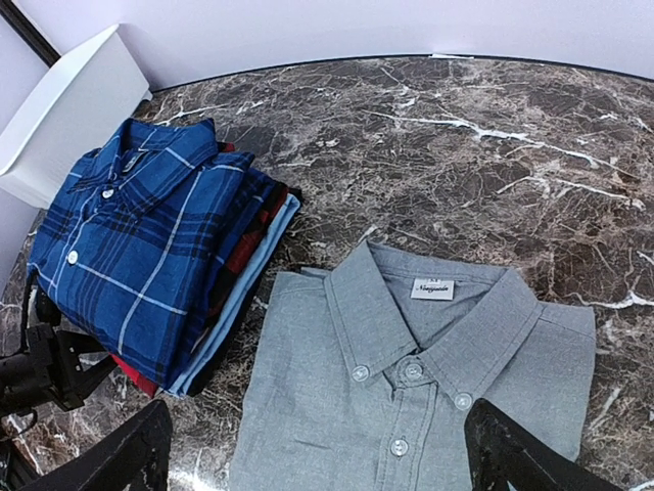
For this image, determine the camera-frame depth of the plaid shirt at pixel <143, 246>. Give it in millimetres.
272mm
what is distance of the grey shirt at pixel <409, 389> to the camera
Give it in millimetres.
230mm
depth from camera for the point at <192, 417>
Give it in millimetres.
296mm
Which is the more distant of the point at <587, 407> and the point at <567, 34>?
The point at <567, 34>
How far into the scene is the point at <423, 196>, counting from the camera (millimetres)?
327mm
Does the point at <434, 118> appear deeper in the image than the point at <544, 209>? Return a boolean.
True
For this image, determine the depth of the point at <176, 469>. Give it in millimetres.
275mm
